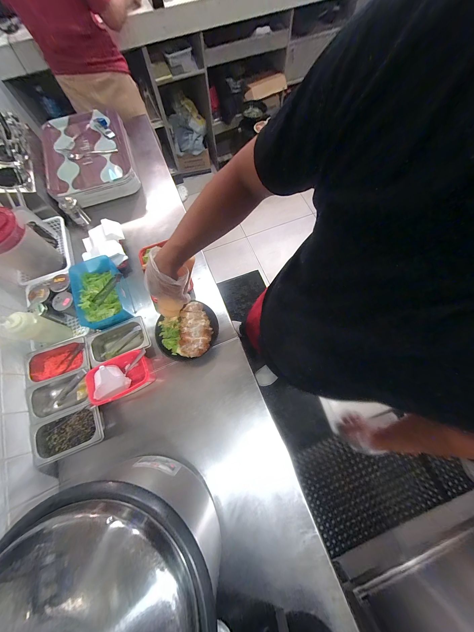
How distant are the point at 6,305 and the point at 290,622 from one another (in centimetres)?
107.2

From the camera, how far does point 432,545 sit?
42.17 inches

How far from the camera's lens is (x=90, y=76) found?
3.610 ft

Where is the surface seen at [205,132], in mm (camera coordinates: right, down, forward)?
(-271, -1567, 1858)

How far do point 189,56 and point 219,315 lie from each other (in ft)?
6.183

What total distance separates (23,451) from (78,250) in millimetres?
724

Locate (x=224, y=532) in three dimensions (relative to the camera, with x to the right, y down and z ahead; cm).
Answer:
(-3.2, 53.3, 53.5)

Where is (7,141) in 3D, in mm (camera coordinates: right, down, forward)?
(-857, -654, 814)

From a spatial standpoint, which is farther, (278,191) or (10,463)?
(10,463)

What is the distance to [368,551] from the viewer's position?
114.2cm

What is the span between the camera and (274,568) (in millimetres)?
513

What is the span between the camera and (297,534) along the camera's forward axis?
54.2cm

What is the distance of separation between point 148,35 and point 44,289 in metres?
1.639

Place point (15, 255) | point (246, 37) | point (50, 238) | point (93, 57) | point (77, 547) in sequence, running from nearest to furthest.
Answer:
point (77, 547)
point (15, 255)
point (50, 238)
point (93, 57)
point (246, 37)

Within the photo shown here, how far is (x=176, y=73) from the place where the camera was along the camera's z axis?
1.501 meters

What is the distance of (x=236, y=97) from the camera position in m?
1.913

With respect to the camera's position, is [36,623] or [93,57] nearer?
[36,623]

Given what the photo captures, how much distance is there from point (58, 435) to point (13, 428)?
95 mm

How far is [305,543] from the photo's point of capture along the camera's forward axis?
1.751ft

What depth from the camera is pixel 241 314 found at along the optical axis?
1.558 metres

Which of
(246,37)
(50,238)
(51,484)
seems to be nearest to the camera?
(51,484)

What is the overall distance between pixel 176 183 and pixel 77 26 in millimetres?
1143

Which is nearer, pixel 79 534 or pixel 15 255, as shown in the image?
pixel 79 534
